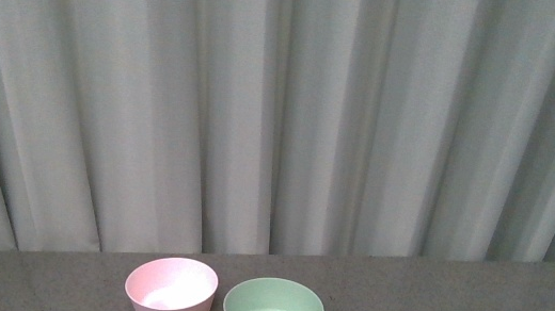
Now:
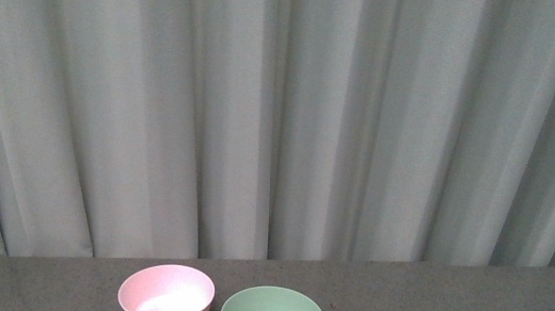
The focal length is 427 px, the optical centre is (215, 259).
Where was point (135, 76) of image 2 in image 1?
[142, 76]
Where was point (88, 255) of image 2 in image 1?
[95, 249]
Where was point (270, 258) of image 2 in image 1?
[272, 253]
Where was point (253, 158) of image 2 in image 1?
[255, 155]
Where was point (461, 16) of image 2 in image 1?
[455, 18]
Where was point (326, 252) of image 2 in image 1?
[326, 247]
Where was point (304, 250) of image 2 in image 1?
[305, 245]
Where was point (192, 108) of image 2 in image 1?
[197, 107]
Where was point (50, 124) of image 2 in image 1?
[61, 122]
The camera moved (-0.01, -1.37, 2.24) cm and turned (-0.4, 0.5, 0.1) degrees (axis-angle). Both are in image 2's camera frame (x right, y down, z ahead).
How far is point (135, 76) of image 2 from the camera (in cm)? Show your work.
Same point in image 1: (142, 76)
Lens distortion: small
Without the rotation = (142, 76) rotated by (0.4, -0.5, -0.1) degrees = (138, 72)
Shift in y = 72 - 76 = -4 px, too small to triangulate
Depth ≈ 54.5 cm
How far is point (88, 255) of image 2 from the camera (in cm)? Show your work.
Same point in image 1: (95, 249)
Lens distortion: small
Without the rotation = (95, 249) rotated by (0.4, -0.5, -0.1) degrees = (91, 246)
Shift in y = 246 - 255 = -9 px, too small to triangulate
Depth ≈ 71.6 cm
